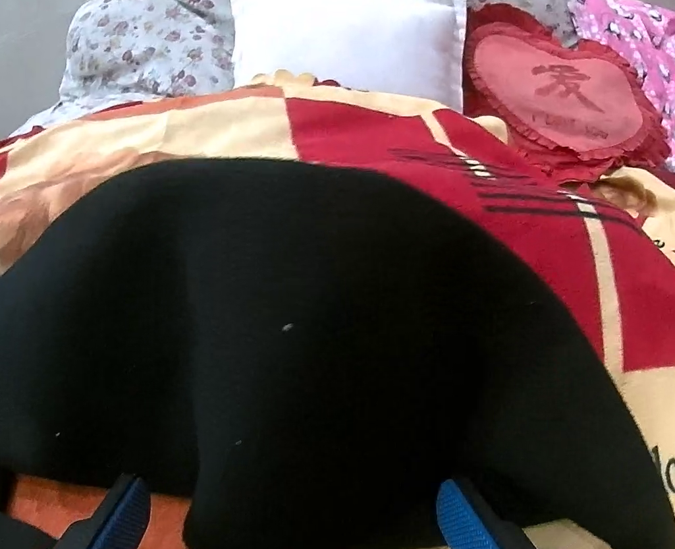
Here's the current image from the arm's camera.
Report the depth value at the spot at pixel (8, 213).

It's roughly 17.8 cm from the lens.

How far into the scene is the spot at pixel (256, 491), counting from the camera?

It's 9.5 cm away.

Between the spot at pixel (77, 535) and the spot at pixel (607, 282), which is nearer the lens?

The spot at pixel (77, 535) is nearer the lens.

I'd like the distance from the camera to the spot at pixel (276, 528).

I'd say 9.7 cm.

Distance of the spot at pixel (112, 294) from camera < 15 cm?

yes

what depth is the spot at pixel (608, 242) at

The spot at pixel (608, 242) sits about 17.5 cm away.

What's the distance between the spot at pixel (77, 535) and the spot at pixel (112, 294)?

My estimate is 6.9 cm.

